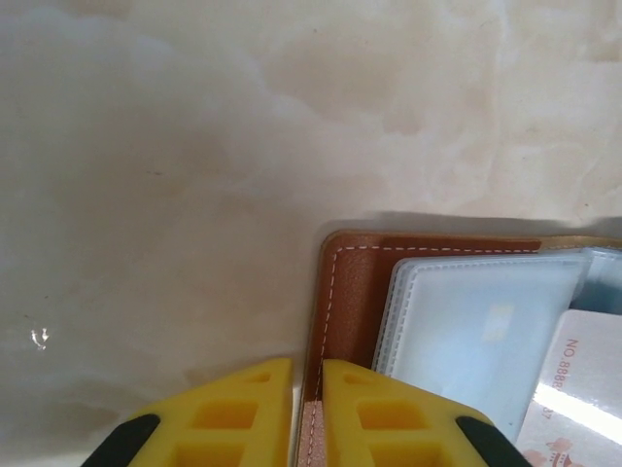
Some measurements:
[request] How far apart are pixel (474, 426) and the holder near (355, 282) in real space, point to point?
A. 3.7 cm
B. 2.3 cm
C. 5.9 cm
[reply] A
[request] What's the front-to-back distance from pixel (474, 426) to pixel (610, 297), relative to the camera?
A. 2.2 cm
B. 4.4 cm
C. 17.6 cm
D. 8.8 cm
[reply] B
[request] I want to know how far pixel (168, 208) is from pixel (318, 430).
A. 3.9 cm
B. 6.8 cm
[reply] B
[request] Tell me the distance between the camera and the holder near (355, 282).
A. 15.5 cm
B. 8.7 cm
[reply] B
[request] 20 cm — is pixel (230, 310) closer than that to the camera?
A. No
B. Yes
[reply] B
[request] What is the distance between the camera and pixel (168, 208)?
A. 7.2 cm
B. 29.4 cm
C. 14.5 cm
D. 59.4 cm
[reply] A
